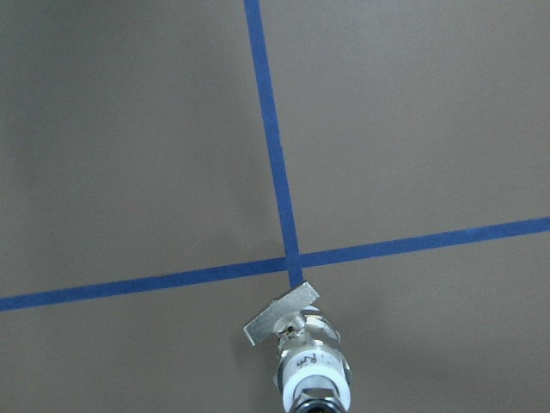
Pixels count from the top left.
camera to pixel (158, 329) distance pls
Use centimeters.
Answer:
Approximately 29.5 centimeters
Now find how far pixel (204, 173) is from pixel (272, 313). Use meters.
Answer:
Approximately 0.111 meters
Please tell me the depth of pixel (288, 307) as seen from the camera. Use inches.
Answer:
Approximately 9.4 inches
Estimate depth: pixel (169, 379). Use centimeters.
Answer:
Approximately 29.8 centimeters
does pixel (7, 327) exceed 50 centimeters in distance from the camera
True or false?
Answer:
False
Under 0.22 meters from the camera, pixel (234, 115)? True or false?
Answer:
False
